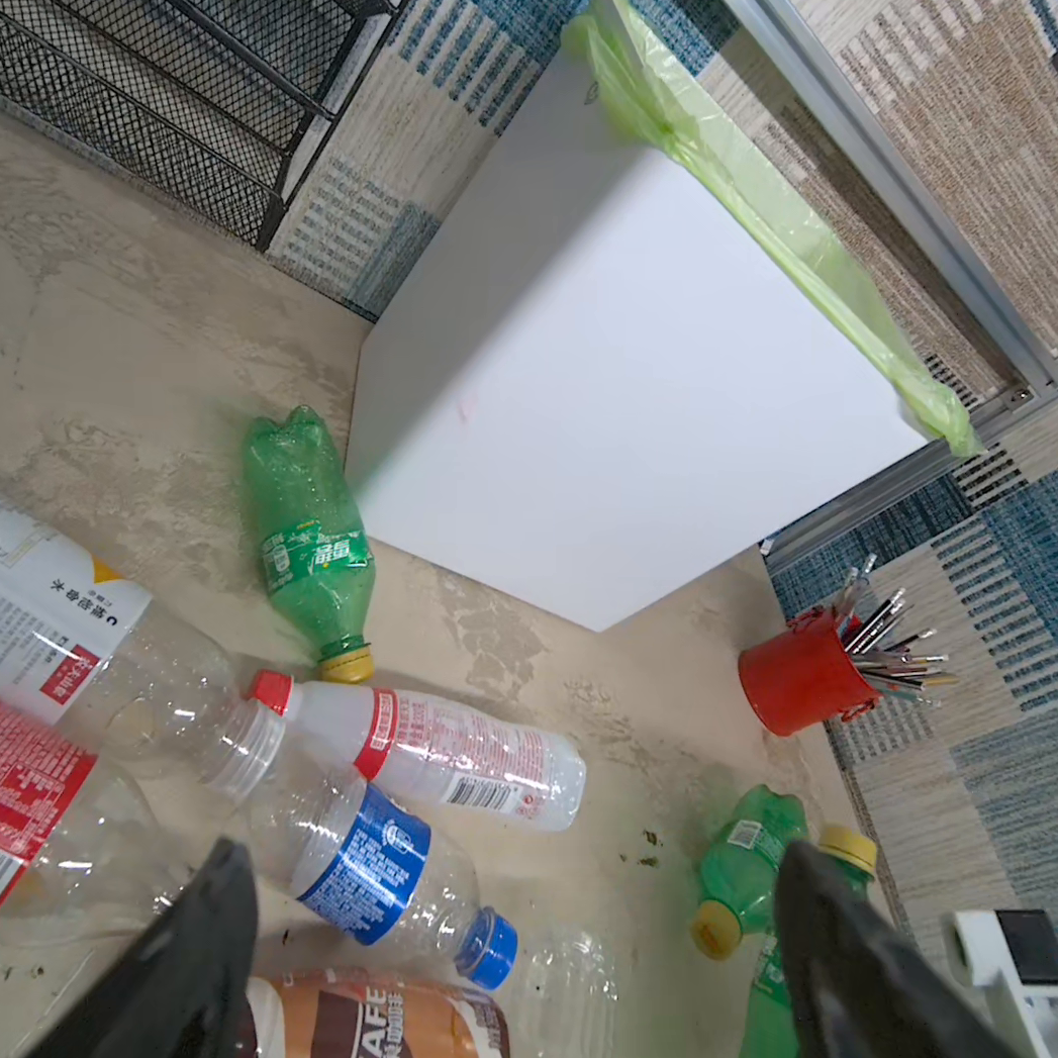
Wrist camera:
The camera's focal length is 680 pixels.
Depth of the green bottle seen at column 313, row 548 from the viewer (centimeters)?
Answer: 39.1 cm
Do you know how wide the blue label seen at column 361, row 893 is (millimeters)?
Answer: 39 mm
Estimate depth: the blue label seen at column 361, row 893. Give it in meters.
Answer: 0.311 m
